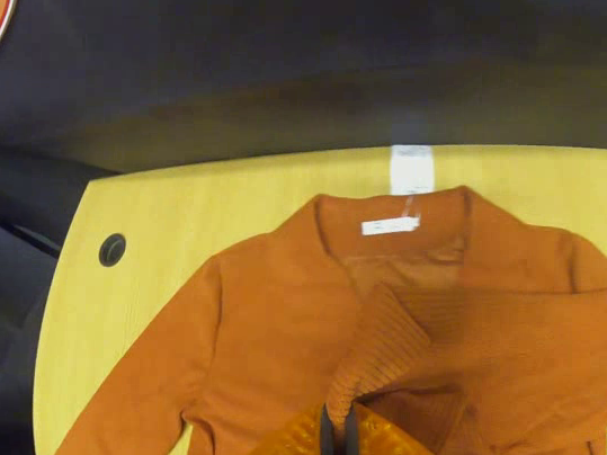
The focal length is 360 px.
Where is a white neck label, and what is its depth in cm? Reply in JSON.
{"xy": [391, 225], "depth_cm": 37.5}
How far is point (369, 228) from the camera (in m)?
0.379
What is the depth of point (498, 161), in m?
0.395
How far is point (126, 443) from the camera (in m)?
0.320
